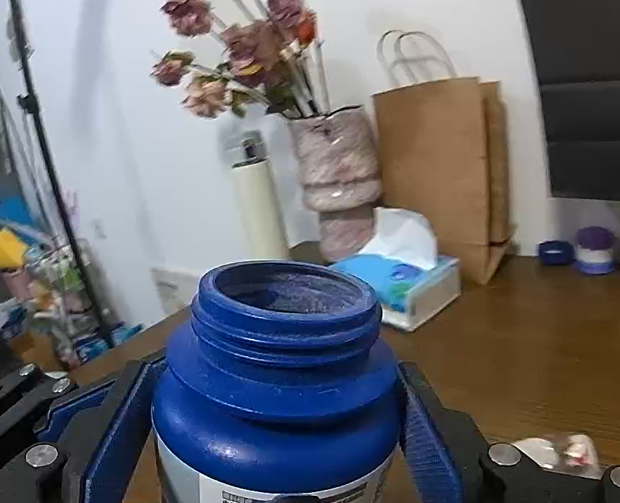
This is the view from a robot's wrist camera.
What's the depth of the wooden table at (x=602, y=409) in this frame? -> It's roughly 29.6 centimeters from the lens.
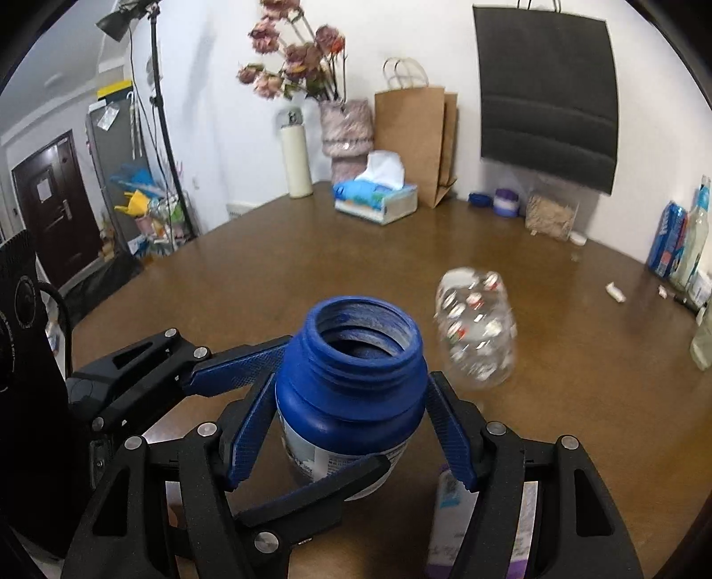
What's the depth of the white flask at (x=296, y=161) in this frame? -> It's roughly 59.9 centimeters from the lens.
